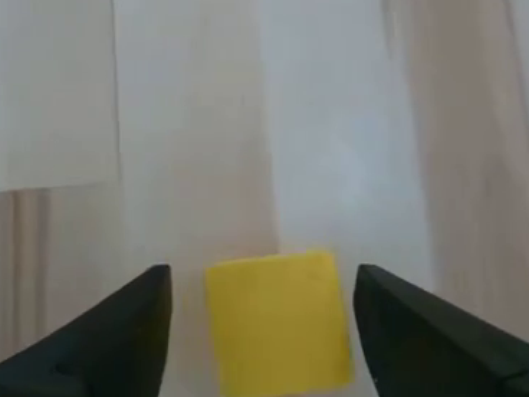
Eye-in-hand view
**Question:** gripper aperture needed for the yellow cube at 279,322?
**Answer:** About 3.2 cm, judging by the image.

